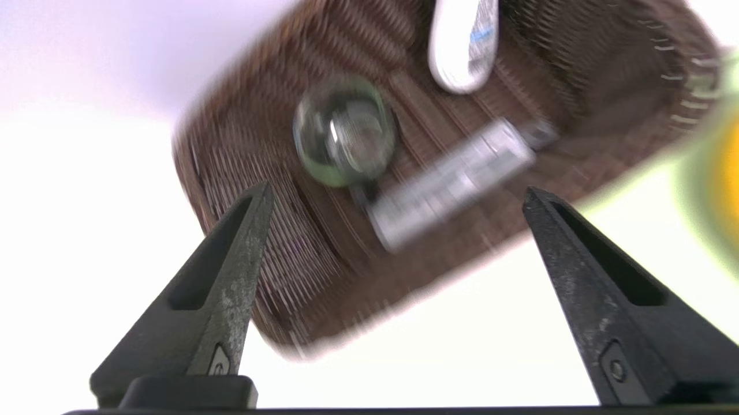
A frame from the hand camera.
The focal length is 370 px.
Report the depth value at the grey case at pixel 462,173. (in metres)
0.29 m.
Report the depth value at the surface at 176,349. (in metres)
0.07 m.
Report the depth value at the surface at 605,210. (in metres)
0.26 m.
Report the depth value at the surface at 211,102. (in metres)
0.28 m.
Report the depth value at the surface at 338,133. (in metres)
0.29 m.
